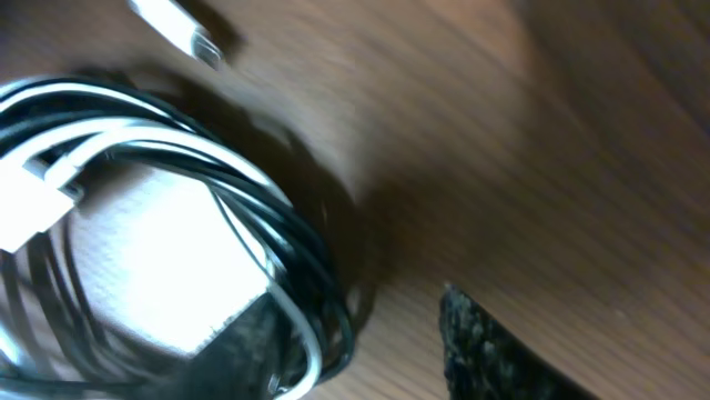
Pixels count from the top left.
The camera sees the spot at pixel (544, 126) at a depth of 9.7 centimeters.
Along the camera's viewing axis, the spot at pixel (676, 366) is 11.1 centimeters out.
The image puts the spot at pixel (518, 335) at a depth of 11.0 centimeters.
